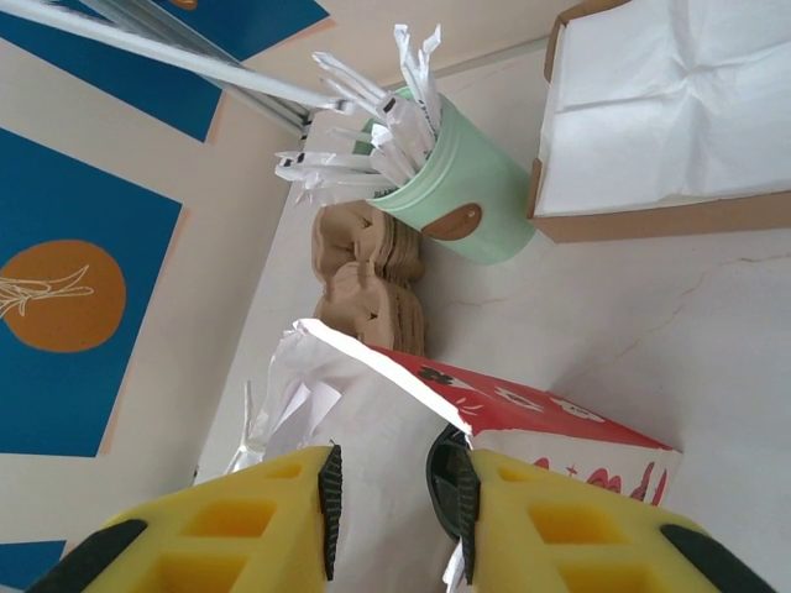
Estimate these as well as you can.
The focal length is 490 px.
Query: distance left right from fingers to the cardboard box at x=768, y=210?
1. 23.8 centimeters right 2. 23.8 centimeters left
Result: 1
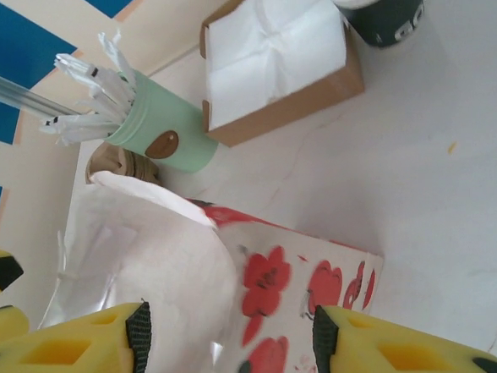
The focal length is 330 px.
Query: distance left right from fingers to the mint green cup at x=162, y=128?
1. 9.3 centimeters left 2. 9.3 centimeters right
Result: 1
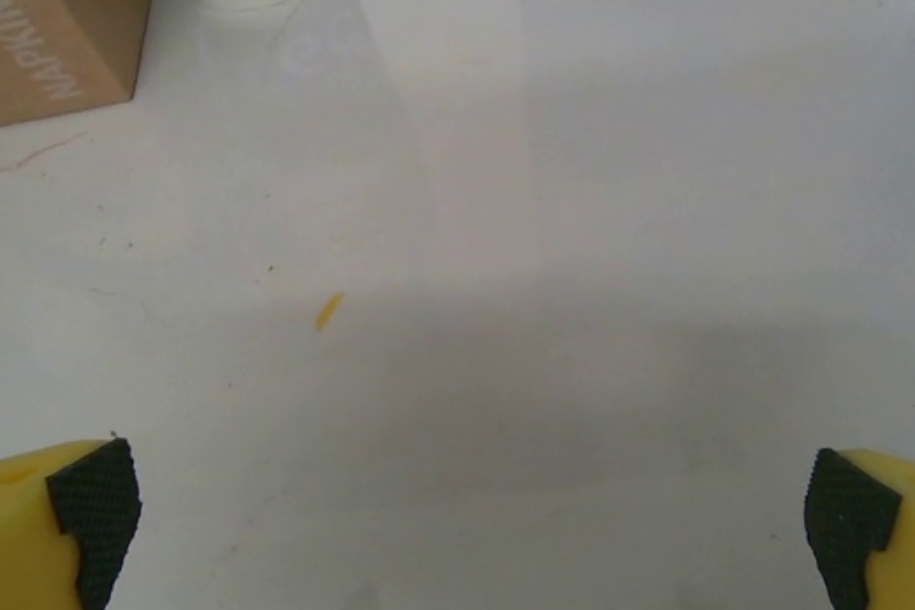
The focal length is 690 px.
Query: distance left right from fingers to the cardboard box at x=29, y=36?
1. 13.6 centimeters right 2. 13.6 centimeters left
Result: 2
